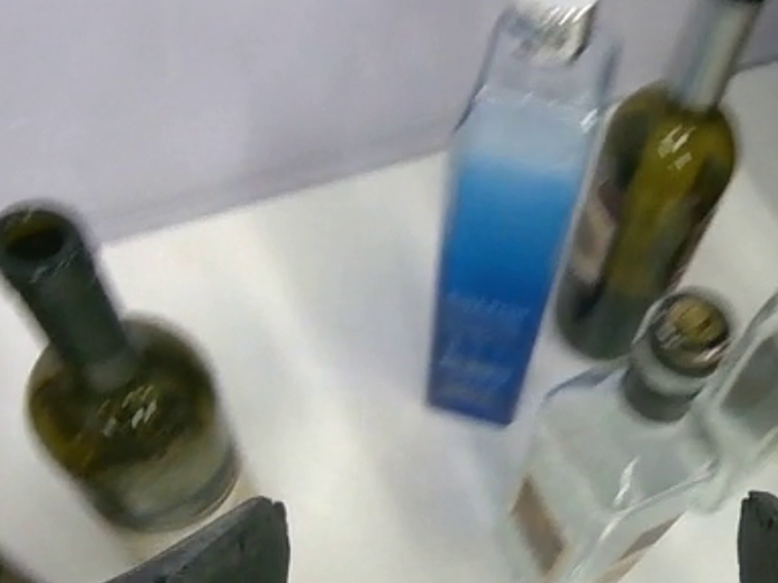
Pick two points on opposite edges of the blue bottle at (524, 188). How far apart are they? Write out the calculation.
Real span ≈ 5.7 cm
Edge pixels: (449, 166), (576, 203)
Span in the image = sqrt((576 - 449)^2 + (203 - 166)^2) = 132 px
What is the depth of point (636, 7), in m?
0.68
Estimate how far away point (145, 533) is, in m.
0.39
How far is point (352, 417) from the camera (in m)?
0.57
